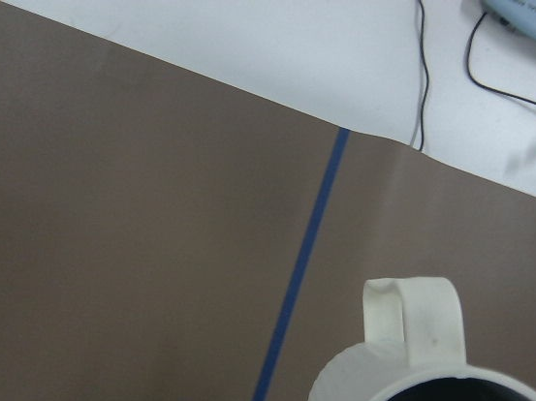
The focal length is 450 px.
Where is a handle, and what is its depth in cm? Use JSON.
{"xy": [416, 312], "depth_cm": 15.5}
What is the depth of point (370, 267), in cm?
40.4
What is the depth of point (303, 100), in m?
0.54
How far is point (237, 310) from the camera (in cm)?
38.9
